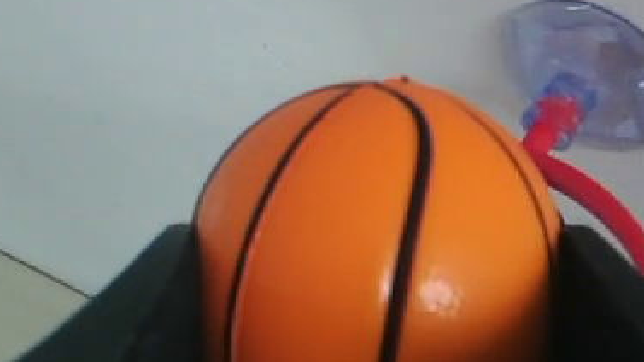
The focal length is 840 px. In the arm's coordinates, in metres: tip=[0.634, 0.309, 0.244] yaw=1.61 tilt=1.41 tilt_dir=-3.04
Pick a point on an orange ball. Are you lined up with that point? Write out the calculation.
Orange ball: pixel (378, 287)
Going straight down, the gripper lands at: (378, 286)
Error right in the picture ~ 0.006 m
Error up in the picture ~ -0.017 m
Picture right, in the arm's axes = (cos(yaw), sin(yaw)) = (cos(1.61), sin(1.61)) = (-0.039, 0.999)
Picture up, in the arm's axes = (-sin(yaw), cos(yaw)) = (-0.999, -0.039)
Move = error right * picture right + error up * picture up = 0.006 * (-0.039, 0.999) + (-0.017) * (-0.999, -0.039) = (0.017, 0.007) m
New position = tip + move = (0.634, 0.309) + (0.017, 0.007) = (0.651, 0.316) m
Distance to move = sqrt(0.017**2 + 0.007**2) = 0.018 m
Lined up (within 0.02 m)? 0.018 < 0.02, so yes
